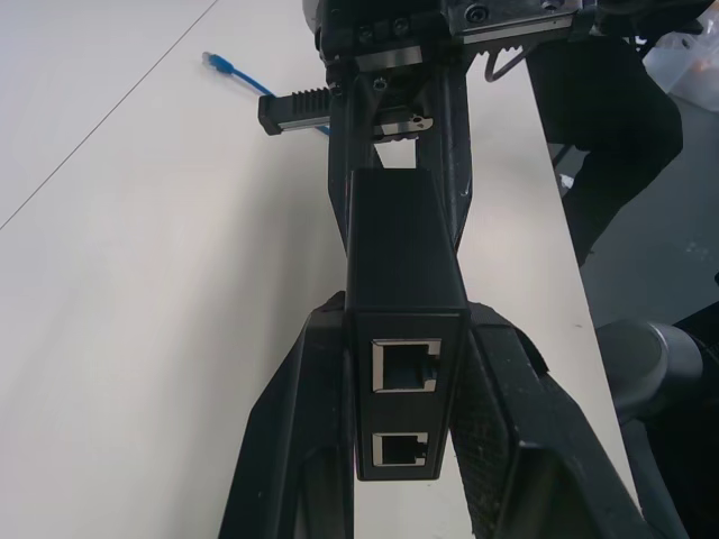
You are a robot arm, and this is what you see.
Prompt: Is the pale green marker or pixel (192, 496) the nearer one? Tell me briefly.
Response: I can't see the pale green marker here.

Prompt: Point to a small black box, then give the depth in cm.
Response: (401, 292), 7.4cm

